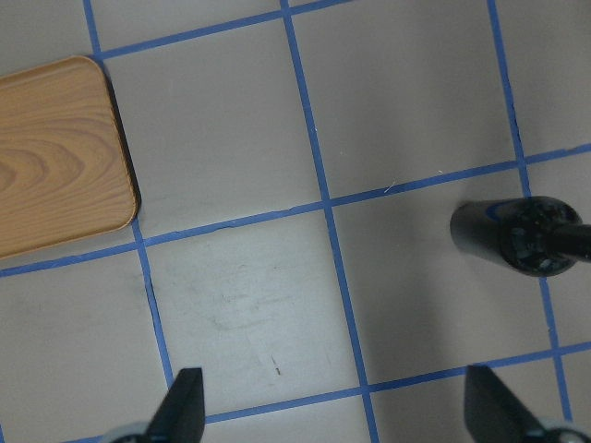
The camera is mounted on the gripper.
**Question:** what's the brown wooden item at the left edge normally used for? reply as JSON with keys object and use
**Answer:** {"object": "wooden tray or board", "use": "holding or serving items"}

**Question:** How far is pixel column 101, row 338 from me, looking through this camera?
**Answer:** 550 mm

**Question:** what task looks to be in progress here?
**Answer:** Unclear, maybe moving tabletop items

**Question:** depth from camera for pixel column 375, row 27
**Answer:** 519 mm

**Question:** depth of pixel column 509, row 322
**Answer:** 529 mm

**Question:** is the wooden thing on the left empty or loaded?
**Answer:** The part of it in view is empty.

**Question:** What is the depth value of the tray @ column 55, row 157?
**Answer:** 538 mm

